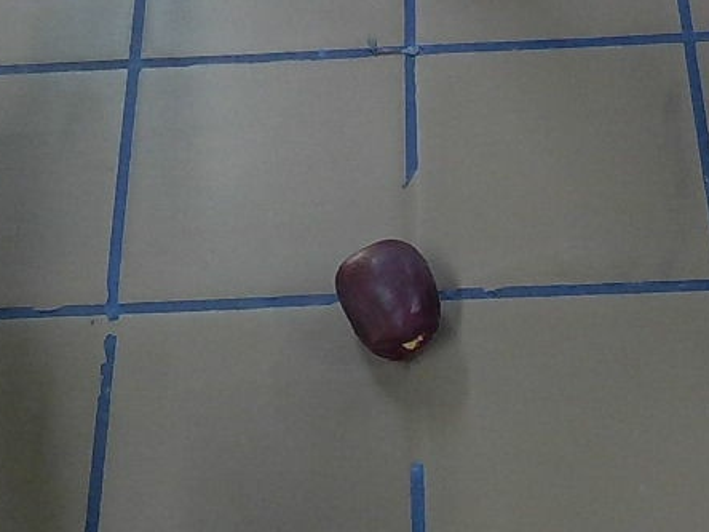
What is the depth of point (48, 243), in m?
0.920
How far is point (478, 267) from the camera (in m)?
0.893
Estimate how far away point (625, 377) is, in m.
0.844
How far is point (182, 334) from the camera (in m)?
0.881
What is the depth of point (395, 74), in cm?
97.7
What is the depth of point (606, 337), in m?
0.862
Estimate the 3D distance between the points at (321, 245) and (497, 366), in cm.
17.5
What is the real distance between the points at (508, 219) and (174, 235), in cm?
27.4
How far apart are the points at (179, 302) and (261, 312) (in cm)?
6.8
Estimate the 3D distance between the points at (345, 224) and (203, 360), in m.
0.160
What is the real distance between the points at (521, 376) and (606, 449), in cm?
8.4
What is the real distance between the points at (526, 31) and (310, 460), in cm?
43.1
